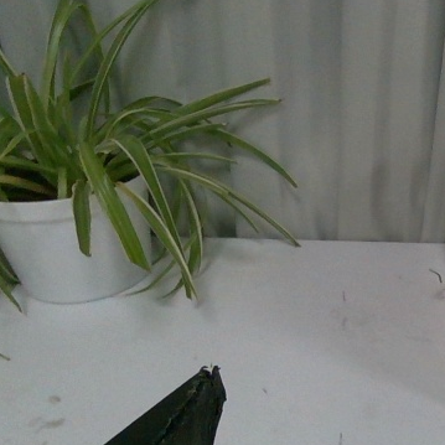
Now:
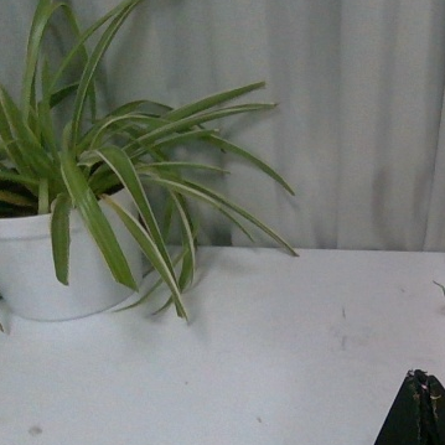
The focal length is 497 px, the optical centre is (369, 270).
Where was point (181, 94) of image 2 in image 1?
[190, 91]
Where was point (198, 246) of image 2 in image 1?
[205, 236]
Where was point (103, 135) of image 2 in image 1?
[117, 128]
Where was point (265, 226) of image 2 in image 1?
[269, 217]
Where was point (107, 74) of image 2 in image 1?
[120, 73]
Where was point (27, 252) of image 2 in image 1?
[46, 236]
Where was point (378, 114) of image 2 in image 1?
[377, 110]
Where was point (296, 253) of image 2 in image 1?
[299, 243]
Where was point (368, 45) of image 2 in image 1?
[368, 44]
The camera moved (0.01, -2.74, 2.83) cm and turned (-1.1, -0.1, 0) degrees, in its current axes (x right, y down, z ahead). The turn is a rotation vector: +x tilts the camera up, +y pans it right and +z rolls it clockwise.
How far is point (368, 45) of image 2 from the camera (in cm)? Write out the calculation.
In image 1: (368, 44)
Lens distortion: small
With the camera's turn undone = (368, 44) rotated by (1.1, 0.1, 0) degrees = (369, 32)
Parallax in y = 32 − 45 = -13 px
Pixels from centre = 32 − 270 = -238 px
Depth = (focal length × move down − pixels from centre × move ahead) ÷ parallax = (497 × (-2.74) − (-238) × 2.83) ÷ (-13) = (-1361.78 − (-673.54)) ÷ (-13) = -688.24 ÷ (-13) = 52.9 cm
